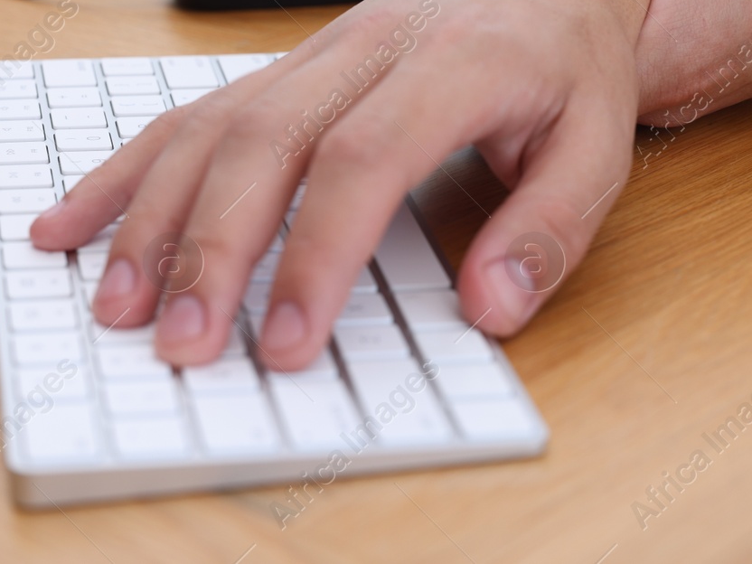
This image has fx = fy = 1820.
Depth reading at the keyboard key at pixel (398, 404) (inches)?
19 inches
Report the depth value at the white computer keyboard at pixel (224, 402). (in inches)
19 inches
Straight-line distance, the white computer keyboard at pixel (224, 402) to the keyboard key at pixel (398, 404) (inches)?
2 inches
